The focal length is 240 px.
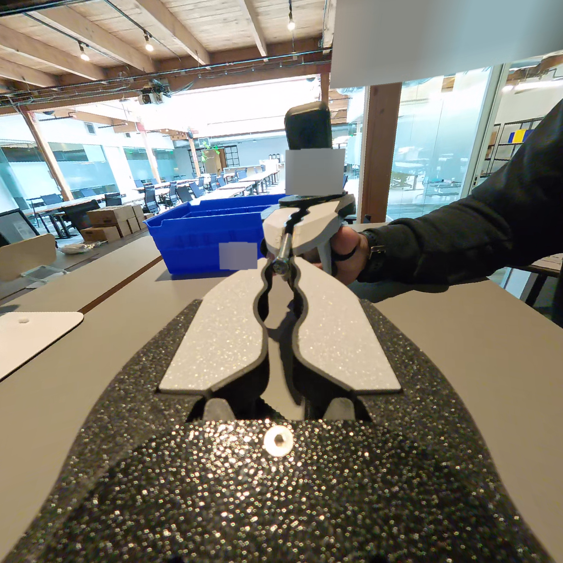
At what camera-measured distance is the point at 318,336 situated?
0.264ft

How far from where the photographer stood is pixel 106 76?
4.959 m

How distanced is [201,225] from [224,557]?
0.397 meters

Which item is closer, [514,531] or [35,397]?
[514,531]

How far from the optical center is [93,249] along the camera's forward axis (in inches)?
83.48

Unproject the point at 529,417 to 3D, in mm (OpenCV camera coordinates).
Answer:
(175, 97, 167)

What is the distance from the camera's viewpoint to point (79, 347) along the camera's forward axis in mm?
275

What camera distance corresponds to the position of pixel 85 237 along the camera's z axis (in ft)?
7.651

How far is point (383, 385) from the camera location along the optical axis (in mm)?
66

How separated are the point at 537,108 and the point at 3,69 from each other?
29.236ft

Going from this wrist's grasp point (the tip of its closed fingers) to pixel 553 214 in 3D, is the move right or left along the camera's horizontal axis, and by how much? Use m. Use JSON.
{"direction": "right", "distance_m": 0.309}

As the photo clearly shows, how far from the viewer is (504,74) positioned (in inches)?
85.93

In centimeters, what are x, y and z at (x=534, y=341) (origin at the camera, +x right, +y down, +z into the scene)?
(24.5, 5.8, 22.9)

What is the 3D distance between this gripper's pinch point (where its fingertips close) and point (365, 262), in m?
0.193

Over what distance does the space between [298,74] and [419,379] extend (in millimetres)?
6545

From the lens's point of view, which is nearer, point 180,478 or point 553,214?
point 180,478

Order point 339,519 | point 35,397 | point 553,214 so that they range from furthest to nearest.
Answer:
point 553,214 → point 35,397 → point 339,519

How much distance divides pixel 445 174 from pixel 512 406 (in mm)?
3767

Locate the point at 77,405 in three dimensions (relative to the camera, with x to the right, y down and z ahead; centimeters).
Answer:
(-17.7, 10.8, 20.5)

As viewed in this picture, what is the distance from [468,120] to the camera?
260.2 cm

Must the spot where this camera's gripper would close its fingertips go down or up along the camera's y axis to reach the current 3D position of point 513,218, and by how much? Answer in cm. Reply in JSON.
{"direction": "up", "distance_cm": 6.8}

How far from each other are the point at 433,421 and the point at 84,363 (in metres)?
0.318

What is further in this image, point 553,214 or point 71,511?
point 553,214

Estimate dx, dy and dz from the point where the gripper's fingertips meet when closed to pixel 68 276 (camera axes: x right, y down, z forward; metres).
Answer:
(-0.430, 0.000, 0.333)

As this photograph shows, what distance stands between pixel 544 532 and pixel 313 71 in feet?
21.704

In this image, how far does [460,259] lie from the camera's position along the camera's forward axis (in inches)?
12.34

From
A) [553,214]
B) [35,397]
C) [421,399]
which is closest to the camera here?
[421,399]
